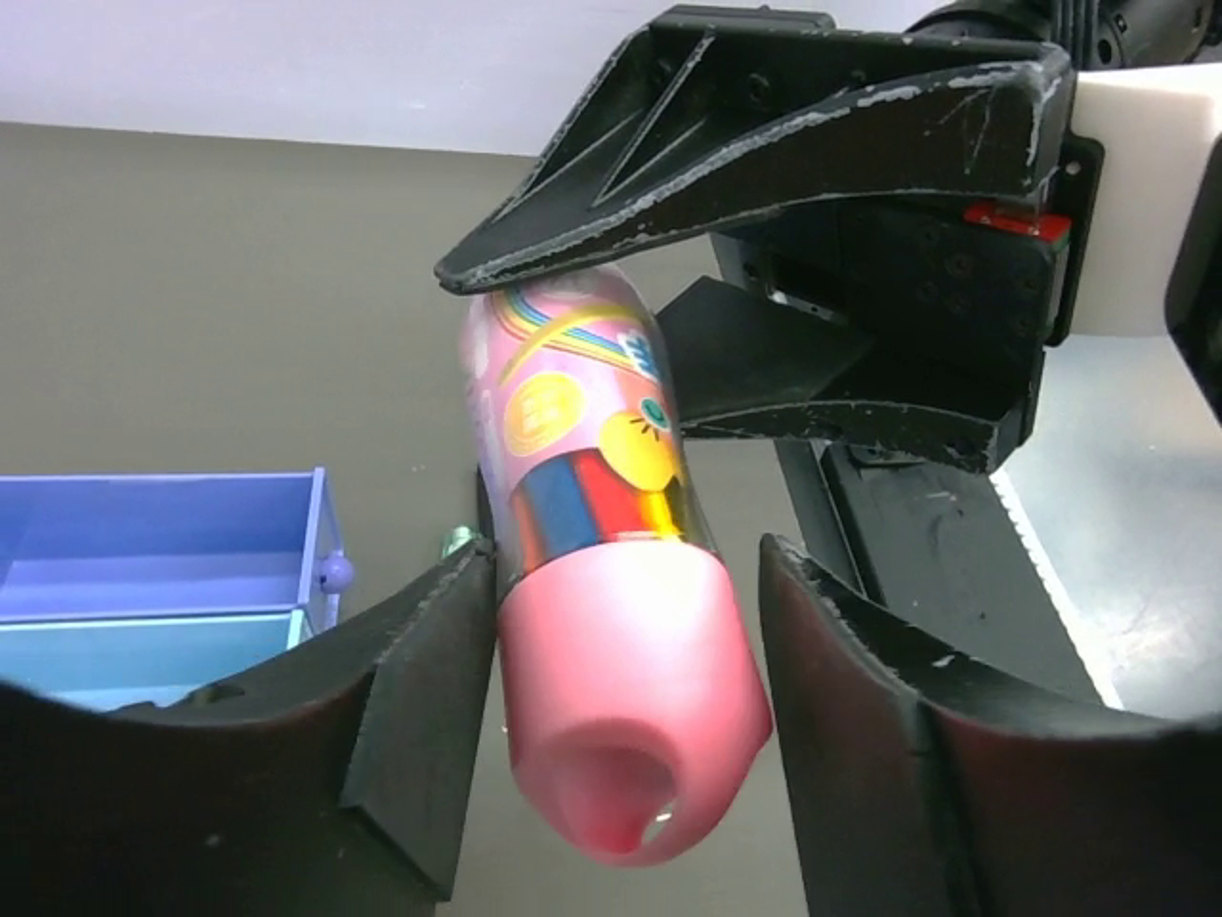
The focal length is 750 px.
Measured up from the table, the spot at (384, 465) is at 0mm.
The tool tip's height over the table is 260mm.
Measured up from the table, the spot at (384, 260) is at 0mm.
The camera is 390mm above the table.
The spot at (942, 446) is 260mm above the table.
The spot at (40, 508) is 46mm above the table.
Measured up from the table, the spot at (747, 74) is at 315mm.
